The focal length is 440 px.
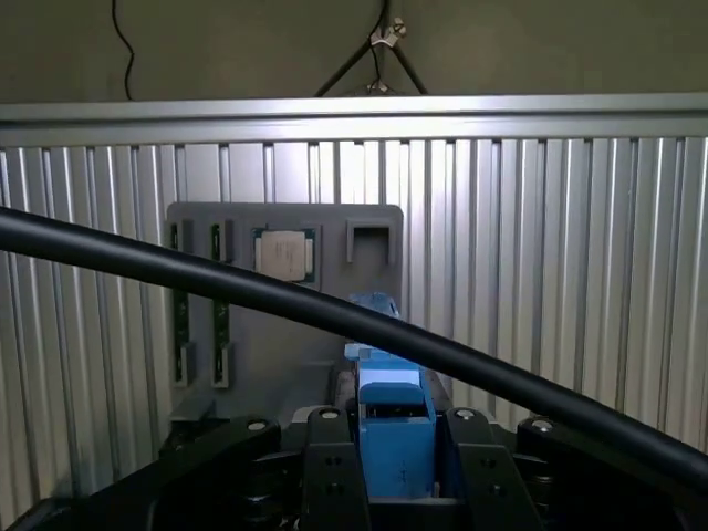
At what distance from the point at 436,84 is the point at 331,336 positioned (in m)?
1.041

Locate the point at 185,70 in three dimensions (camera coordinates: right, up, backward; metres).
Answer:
(-0.468, 0.556, -1.199)

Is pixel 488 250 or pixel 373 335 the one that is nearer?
pixel 373 335

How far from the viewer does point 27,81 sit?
120.9cm

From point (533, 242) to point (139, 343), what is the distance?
14.56 inches

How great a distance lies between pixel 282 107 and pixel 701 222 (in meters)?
0.387

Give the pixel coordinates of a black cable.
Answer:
[167, 272]

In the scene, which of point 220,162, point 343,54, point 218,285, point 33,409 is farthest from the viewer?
point 343,54

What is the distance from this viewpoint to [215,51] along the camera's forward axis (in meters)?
1.197

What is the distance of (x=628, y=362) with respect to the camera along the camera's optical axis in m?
0.397

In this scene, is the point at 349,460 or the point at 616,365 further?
the point at 616,365

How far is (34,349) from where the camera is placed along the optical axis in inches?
15.87

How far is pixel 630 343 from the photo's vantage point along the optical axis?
39.5cm

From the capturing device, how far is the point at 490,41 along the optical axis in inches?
47.62

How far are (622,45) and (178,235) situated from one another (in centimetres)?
138.0

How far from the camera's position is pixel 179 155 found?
0.384 m

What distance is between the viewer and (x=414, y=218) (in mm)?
385

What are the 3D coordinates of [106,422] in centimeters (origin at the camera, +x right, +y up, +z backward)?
(-23.5, -14.4, -41.0)

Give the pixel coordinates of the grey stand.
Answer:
[277,321]
